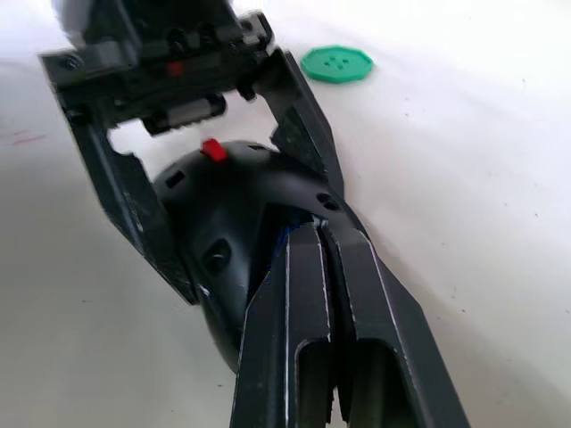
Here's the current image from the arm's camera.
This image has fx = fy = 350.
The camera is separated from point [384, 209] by 0.16 meters.
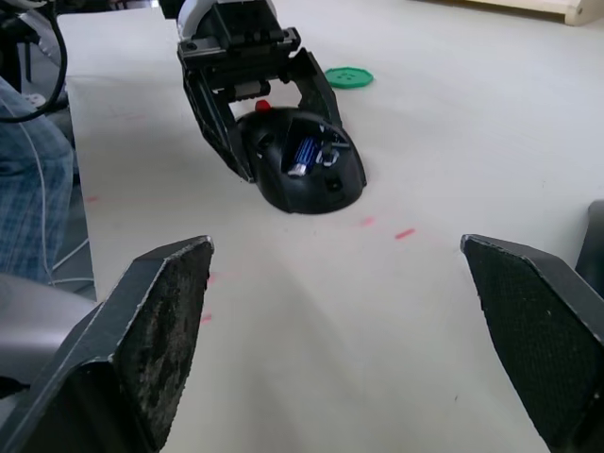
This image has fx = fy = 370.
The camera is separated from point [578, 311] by 0.06 meters.
